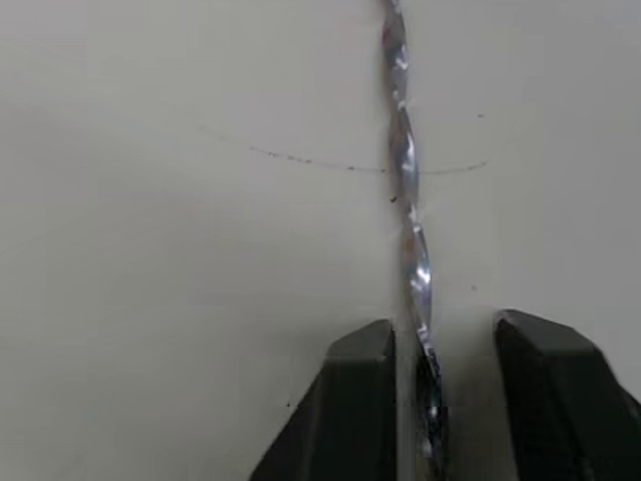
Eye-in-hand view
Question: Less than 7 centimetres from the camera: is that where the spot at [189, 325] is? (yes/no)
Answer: No

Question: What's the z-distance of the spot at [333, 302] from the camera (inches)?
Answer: Approximately 4.1 inches

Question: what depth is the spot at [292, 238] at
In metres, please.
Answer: Approximately 0.110 metres

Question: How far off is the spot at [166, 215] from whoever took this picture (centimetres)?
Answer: Approximately 11.6 centimetres

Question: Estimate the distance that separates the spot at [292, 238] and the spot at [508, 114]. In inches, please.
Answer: Approximately 1.8 inches

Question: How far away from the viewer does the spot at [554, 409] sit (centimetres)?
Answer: Approximately 6.5 centimetres

